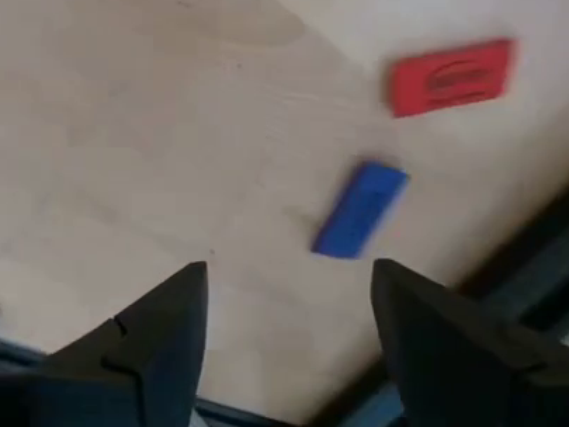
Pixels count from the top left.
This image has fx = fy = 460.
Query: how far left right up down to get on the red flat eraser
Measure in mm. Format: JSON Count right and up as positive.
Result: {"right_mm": 68, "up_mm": 40}
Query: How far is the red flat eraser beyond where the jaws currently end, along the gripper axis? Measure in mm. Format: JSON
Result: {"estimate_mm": 83}
